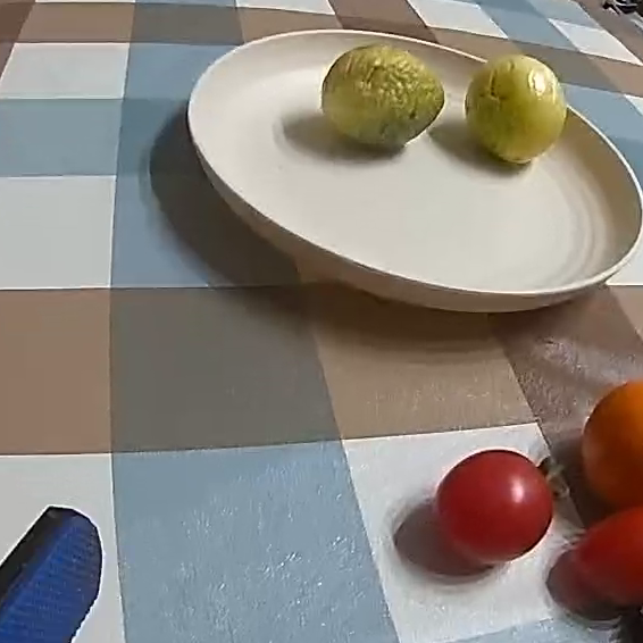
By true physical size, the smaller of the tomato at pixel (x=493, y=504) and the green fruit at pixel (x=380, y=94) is the tomato.
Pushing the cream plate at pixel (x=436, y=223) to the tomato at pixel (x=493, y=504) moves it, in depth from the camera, closer
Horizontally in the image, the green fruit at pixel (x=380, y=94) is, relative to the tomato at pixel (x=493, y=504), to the left.
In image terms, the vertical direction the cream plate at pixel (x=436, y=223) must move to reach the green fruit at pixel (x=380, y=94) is up.
